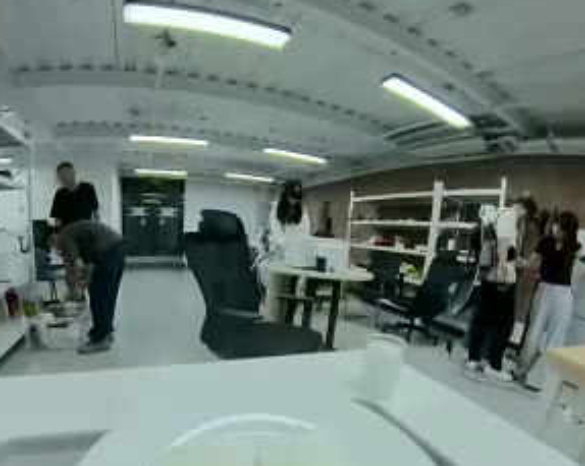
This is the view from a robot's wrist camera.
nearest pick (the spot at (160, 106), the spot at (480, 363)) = The spot at (480, 363)
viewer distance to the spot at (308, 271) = 1.7m
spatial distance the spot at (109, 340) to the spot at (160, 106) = 2.6m
